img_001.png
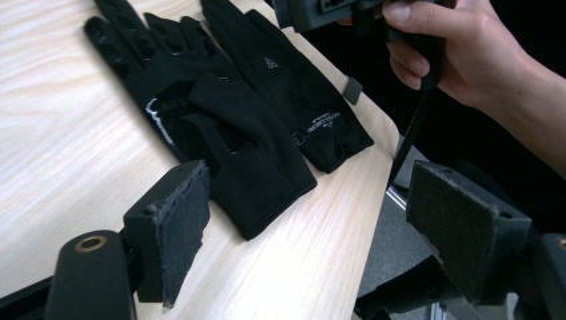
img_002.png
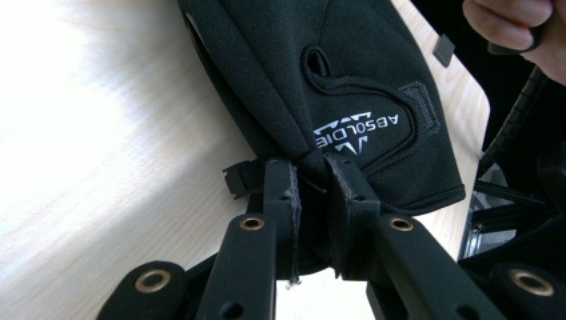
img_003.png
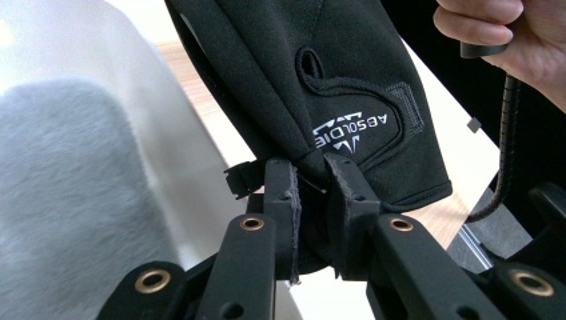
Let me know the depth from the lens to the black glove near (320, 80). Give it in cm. That's 11.9 centimeters.
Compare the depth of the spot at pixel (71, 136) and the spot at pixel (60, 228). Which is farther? the spot at pixel (71, 136)
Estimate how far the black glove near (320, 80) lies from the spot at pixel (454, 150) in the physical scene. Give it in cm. 43.5 centimeters
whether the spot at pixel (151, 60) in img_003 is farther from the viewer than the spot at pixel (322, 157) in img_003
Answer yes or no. Yes
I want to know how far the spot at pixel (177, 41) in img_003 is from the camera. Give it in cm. It's 32.3 centimeters away.
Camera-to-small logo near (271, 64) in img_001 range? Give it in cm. 27.4 centimeters, roughly.
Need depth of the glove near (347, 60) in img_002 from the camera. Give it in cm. The depth is 13.6 centimeters.
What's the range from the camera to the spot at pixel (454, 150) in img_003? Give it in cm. Depth: 46.6 centimeters.
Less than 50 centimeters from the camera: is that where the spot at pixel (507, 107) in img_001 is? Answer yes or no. Yes
